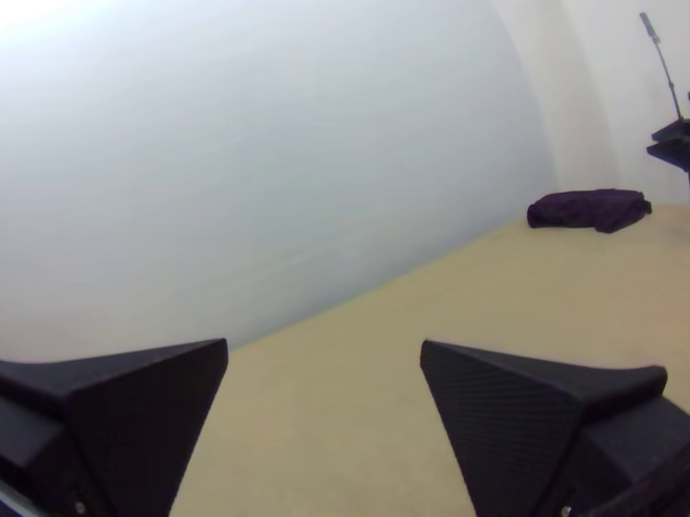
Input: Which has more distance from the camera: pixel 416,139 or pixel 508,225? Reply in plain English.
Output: Farther: pixel 416,139
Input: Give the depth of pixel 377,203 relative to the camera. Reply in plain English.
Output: It's about 696 mm away.
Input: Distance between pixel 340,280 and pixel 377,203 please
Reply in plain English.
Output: That's roughly 182 mm.
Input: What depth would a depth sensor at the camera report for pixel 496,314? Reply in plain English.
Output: That's 330 mm.
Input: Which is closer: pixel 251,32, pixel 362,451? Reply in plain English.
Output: Pixel 362,451 is the nearer one.
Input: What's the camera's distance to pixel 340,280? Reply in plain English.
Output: I'd say 667 mm.
